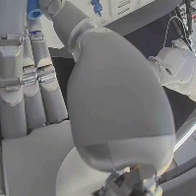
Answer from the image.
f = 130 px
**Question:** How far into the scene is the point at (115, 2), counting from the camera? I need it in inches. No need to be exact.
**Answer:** Around 8in.

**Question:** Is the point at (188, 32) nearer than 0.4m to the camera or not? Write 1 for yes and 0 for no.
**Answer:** 0

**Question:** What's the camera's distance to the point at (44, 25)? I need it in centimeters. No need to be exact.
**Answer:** 17cm, roughly.

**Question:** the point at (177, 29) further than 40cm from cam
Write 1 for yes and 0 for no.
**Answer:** 1

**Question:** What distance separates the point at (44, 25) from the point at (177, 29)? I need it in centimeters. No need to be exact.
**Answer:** Around 83cm, point to point.

